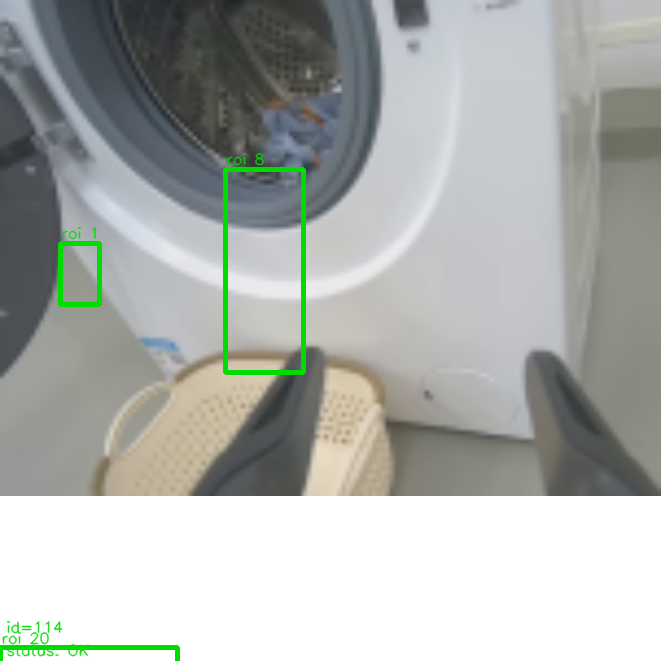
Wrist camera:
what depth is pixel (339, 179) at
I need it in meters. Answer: About 0.442 m.
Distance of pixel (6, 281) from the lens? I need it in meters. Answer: Estimated at 0.545 m.
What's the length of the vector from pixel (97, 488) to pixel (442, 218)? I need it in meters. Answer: The distance is about 0.435 m.
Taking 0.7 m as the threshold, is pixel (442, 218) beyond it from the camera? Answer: no
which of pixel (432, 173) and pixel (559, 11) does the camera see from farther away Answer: Pixel (432, 173) is farther.
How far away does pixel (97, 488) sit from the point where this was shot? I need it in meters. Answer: About 0.524 m from the camera.
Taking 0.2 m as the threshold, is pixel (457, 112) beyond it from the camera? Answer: yes
